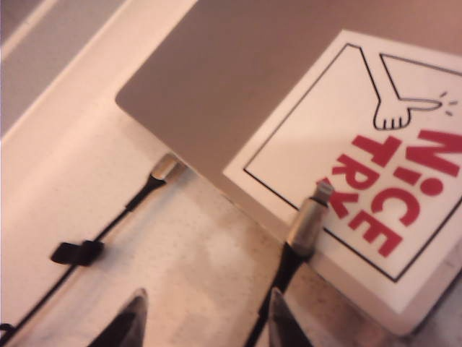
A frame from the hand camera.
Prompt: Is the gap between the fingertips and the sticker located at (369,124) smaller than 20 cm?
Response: Yes

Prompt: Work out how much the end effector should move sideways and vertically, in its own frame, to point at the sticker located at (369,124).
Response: 6.1 cm to the right, 3.4 cm up

